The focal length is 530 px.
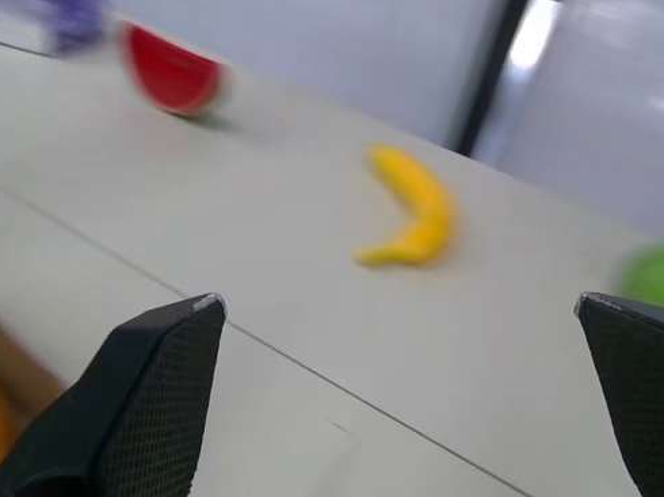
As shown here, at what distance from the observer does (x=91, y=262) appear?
342 mm

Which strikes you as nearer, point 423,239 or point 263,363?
point 263,363

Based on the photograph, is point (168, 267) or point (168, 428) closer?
point (168, 428)

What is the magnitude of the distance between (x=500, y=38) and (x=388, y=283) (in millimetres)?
502

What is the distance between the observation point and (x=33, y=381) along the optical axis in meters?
0.235

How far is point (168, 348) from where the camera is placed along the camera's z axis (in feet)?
0.247

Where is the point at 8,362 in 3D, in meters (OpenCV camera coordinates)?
(-0.144, 0.051, 0.242)

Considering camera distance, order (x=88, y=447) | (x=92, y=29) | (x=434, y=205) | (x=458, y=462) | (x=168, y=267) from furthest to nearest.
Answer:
(x=92, y=29), (x=434, y=205), (x=168, y=267), (x=458, y=462), (x=88, y=447)

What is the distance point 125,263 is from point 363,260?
0.164m

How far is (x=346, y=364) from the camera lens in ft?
1.028

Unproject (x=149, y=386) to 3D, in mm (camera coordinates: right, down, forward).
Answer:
(-23, 18, 68)

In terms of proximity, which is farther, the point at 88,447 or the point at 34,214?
the point at 34,214

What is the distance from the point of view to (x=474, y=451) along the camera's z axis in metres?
0.277

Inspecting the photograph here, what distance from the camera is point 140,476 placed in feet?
0.215

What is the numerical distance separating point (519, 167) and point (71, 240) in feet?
2.180

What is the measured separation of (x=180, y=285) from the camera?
0.341 metres

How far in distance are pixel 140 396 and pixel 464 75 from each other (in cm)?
81.0

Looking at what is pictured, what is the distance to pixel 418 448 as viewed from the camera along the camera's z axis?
27.3 centimetres

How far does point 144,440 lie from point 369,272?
326mm

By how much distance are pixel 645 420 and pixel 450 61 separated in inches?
31.19

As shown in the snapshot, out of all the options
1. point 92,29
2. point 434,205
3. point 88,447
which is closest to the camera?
point 88,447

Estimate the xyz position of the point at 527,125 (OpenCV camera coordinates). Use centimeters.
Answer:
(29.7, -18.7, 78.6)

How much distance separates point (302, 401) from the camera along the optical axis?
28.6 centimetres
